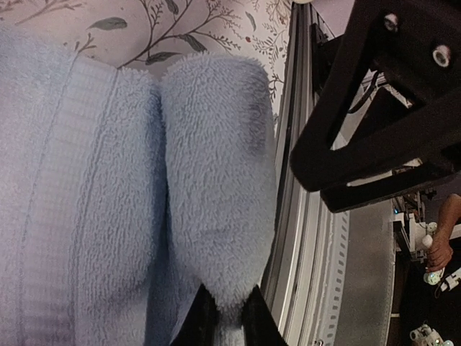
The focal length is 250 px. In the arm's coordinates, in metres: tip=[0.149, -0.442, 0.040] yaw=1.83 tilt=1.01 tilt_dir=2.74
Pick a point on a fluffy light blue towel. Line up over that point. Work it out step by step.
Fluffy light blue towel: at (96, 137)
Where the gripper would land: (195, 286)
Error right in the image ~ -0.052 m
Error up in the image ~ 0.064 m
Image right, in the arm's axes = (cos(yaw), sin(yaw)) = (cos(1.83), sin(1.83)) = (-0.256, 0.967)
Image up, in the arm's axes = (-sin(yaw), cos(yaw)) = (-0.967, -0.256)
Move = error right * image right + error up * image up = -0.052 * (-0.256, 0.967) + 0.064 * (-0.967, -0.256) = (-0.049, -0.067) m
New position = tip + move = (0.149, -0.442) + (-0.049, -0.067) = (0.100, -0.509) m
Length of the move = sqrt((-0.049)**2 + (-0.067)**2) = 0.083 m
Already lined up (within 0.02 m)? 0.083 >= 0.02, so no
